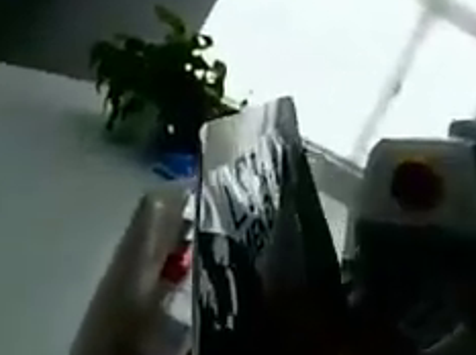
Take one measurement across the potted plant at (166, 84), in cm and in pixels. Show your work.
Real size ≈ 29.4 cm
Edge pixels: (106, 122), (207, 60)
Size in pixels = √((207 − 106)² + (122 − 60)²) = 119 px
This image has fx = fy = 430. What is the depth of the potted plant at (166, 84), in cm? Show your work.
Depth = focal length × real size ÷ size in pixels = 430 × 29.4 ÷ 119 = 106.2 cm
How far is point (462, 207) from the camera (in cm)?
18.9
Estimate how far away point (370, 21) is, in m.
2.363
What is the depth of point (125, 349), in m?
0.238
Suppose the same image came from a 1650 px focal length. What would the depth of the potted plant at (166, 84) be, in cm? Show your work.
Depth = focal length × real size ÷ size in pixels = 1650 × 29.4 ÷ 119 = 407.6 cm
